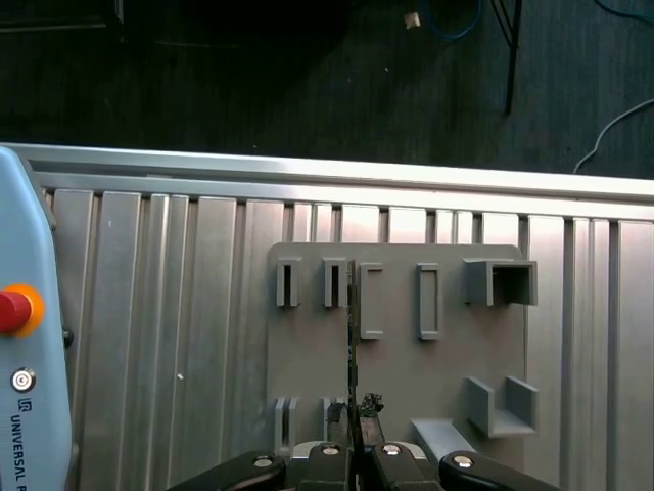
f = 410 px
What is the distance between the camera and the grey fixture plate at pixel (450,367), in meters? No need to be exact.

It's 0.33 m away.

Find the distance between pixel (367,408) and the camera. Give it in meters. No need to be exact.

Pixel (367,408) sits about 0.15 m away.

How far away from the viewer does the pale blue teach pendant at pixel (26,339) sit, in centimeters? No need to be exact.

28 cm, roughly.

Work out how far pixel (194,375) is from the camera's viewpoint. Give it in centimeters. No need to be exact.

32 cm.

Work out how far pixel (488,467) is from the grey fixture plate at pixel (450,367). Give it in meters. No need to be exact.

Just about 0.23 m.

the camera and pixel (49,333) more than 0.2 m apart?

yep

